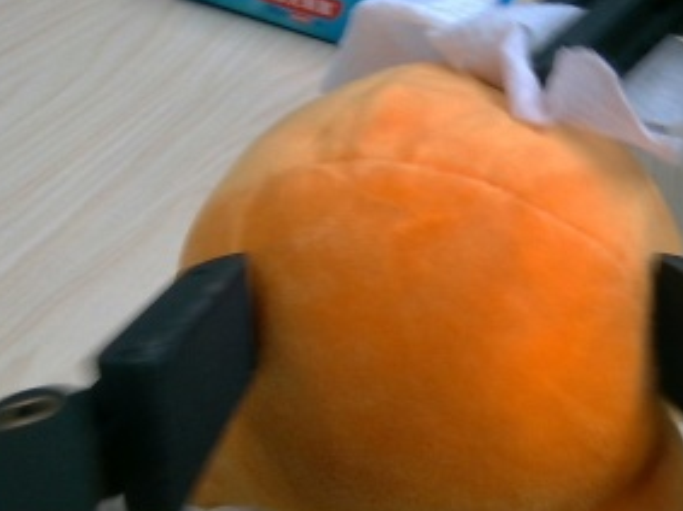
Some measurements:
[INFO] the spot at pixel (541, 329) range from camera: 7.9 cm
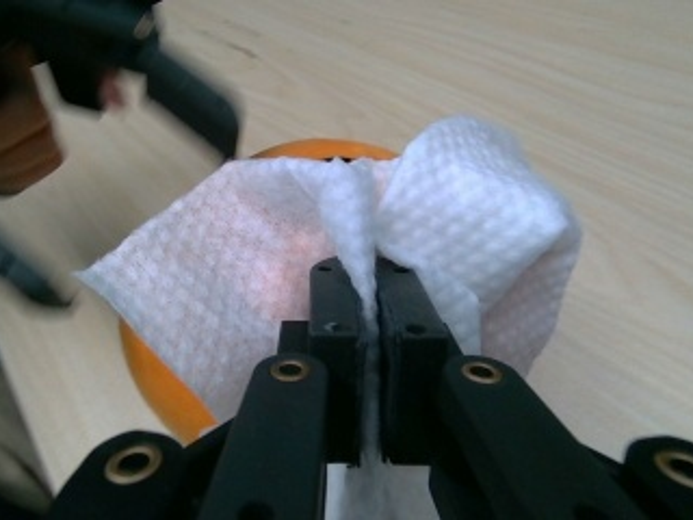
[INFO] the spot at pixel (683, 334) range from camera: 19.7 cm
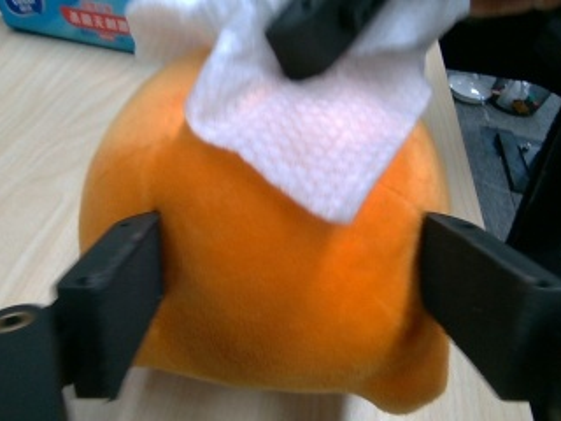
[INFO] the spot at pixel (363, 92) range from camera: 10.8 cm
